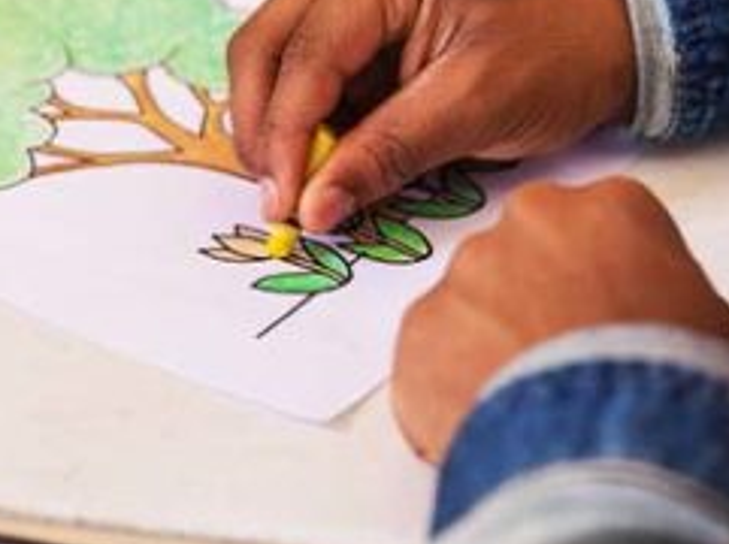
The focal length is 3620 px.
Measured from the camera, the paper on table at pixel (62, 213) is 101 centimetres away.
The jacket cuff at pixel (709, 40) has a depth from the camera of 106 centimetres.
